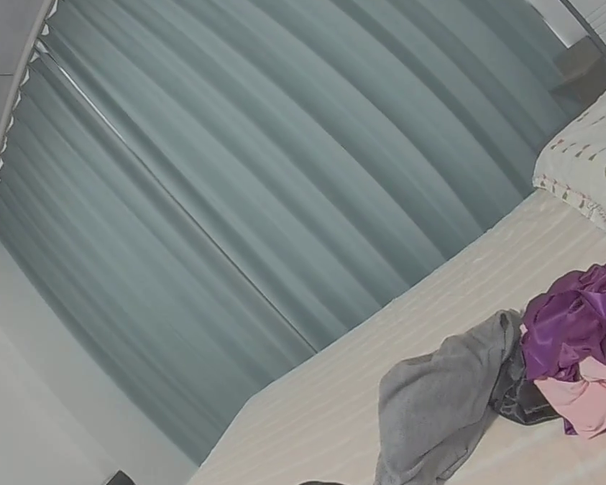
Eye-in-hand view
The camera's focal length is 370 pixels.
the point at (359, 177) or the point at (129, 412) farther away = point at (129, 412)
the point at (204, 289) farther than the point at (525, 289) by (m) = 1.4
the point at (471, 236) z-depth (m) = 1.5
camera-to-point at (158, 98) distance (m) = 1.8
